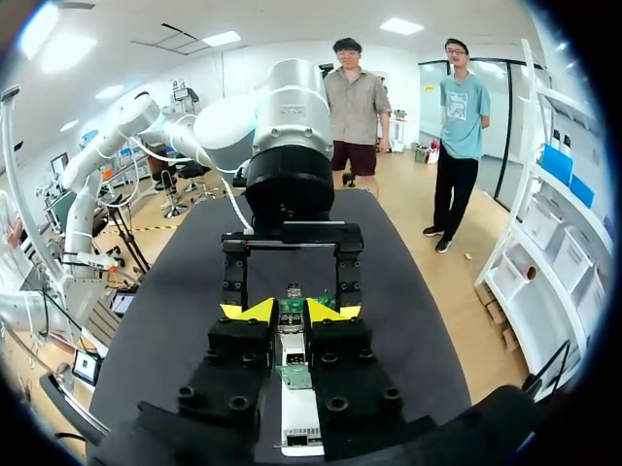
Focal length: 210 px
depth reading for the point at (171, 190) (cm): 235.5
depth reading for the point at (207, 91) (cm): 304.3
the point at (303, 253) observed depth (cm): 47.9
